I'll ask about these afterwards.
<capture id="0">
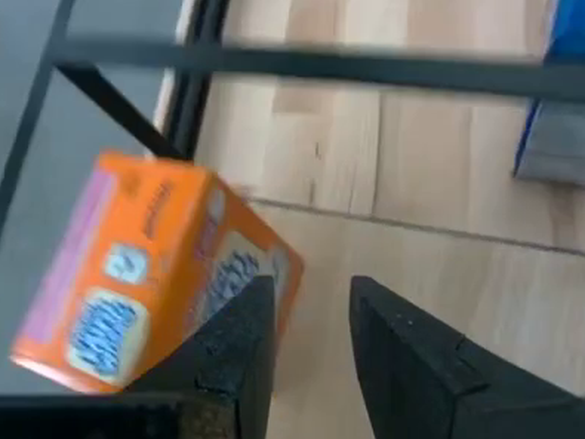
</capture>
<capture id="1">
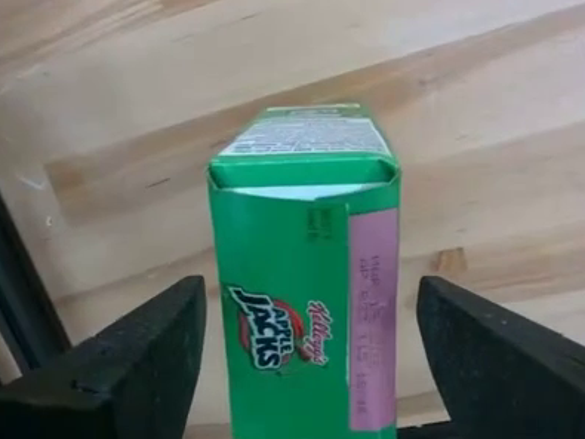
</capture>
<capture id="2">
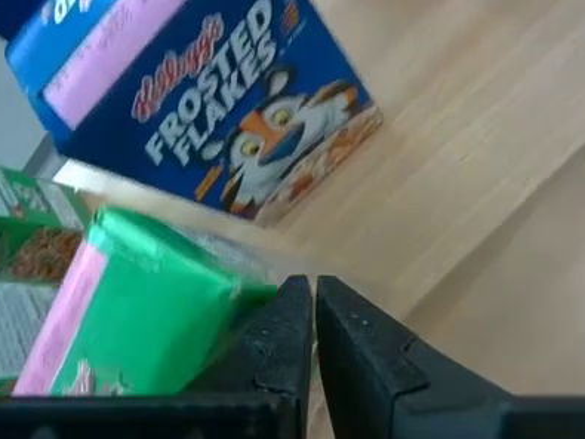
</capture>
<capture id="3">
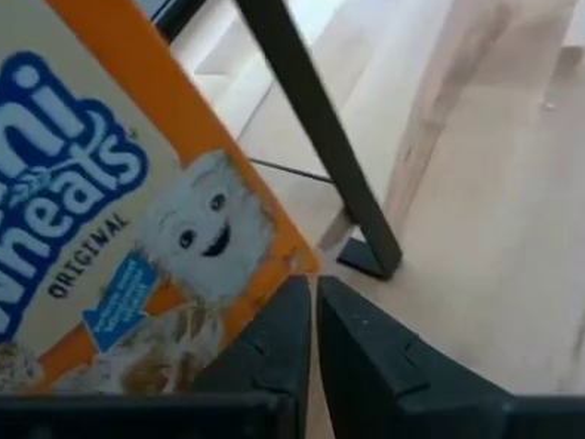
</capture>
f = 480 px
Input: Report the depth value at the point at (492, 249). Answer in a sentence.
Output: Measured from the camera, the point at (492, 249) is 0.166 metres away.
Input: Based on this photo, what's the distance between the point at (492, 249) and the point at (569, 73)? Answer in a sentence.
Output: A straight line from the point at (492, 249) to the point at (569, 73) would be 0.087 metres long.
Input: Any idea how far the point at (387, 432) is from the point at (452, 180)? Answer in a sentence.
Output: distance from the point at (387, 432) to the point at (452, 180) is roughly 0.143 metres
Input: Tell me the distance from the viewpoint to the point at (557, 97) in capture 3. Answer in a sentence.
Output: The distance from the camera to the point at (557, 97) in capture 3 comes out to 0.192 metres.
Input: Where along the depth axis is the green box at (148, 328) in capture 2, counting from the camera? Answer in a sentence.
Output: Along the camera's viewing axis, the green box at (148, 328) in capture 2 is 0.092 metres out.
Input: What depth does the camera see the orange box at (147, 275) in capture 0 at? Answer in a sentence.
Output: In camera coordinates, the orange box at (147, 275) in capture 0 has a depth of 0.133 metres.
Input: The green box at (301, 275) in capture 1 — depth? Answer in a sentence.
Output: The green box at (301, 275) in capture 1 has a depth from the camera of 0.101 metres.
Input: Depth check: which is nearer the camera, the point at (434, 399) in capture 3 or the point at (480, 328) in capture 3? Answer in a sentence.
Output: Depth-wise, of the point at (434, 399) in capture 3 and the point at (480, 328) in capture 3, the nearer is the point at (434, 399) in capture 3.
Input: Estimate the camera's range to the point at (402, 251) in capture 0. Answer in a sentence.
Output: The point at (402, 251) in capture 0 is at a depth of 0.239 metres.
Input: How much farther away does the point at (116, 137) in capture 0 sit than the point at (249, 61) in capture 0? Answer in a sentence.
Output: The depth offset of the point at (116, 137) in capture 0 relative to the point at (249, 61) in capture 0 is 1.313 metres.
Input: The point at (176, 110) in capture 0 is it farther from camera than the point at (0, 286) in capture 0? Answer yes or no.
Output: no
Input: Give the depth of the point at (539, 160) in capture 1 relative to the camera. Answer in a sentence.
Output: The camera sees the point at (539, 160) in capture 1 at a depth of 0.212 metres.
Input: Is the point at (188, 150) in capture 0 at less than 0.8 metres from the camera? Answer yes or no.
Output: yes
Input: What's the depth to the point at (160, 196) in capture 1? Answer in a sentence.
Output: The z-distance from the camera to the point at (160, 196) in capture 1 is 0.230 metres.
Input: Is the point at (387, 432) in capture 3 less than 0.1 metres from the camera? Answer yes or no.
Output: yes
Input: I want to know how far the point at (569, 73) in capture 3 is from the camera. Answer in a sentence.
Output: The picture puts the point at (569, 73) in capture 3 at a depth of 0.196 metres.
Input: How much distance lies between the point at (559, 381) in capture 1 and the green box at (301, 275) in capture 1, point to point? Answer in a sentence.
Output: As the crow flies, the point at (559, 381) in capture 1 to the green box at (301, 275) in capture 1 is 0.051 metres.
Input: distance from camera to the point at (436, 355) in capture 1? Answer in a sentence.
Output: The estimated depth of the point at (436, 355) in capture 1 from the camera is 0.098 metres.
